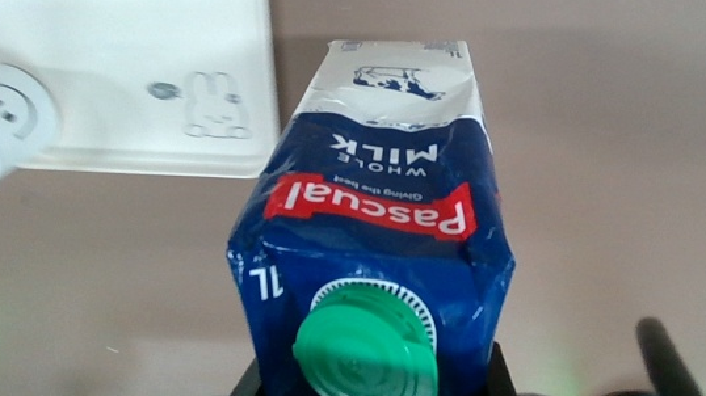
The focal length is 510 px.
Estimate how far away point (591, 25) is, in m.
0.41
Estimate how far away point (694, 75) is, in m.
0.43
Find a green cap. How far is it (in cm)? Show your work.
Position in the image: (362, 346)
Opposite edges: (296, 357), (431, 346)
Apparent span = sqrt((431 - 296)**2 + (357 - 346)**2) = 135 px
Actual span ~ 3.1 cm
Depth = focal length * actual span / apparent span = 510 * 3.1 / 135 = 11.7 cm
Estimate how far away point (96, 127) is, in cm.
47.1
